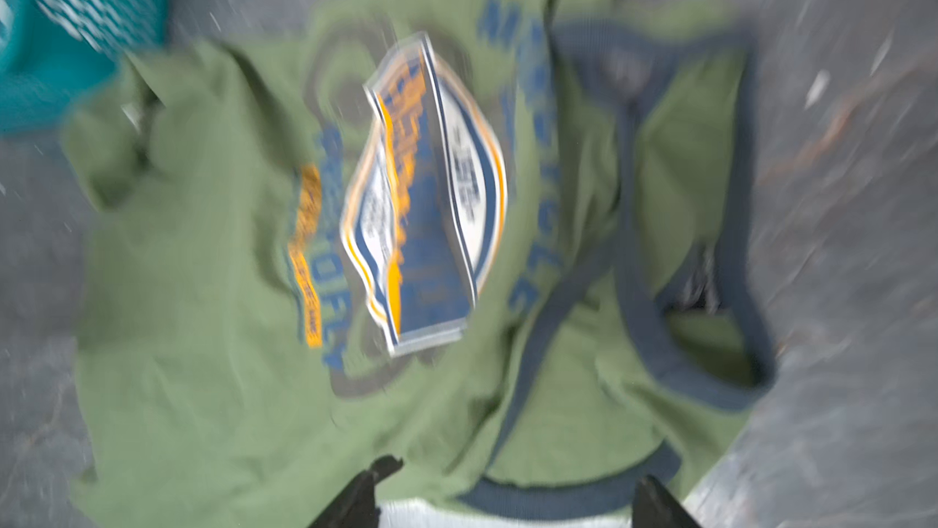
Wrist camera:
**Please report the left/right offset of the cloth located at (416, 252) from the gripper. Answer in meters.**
0.055 meters left, roughly.

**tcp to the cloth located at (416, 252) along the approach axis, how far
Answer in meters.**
0.156 meters along the approach axis.

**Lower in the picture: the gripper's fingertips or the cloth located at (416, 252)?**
The gripper's fingertips are lower in the picture.

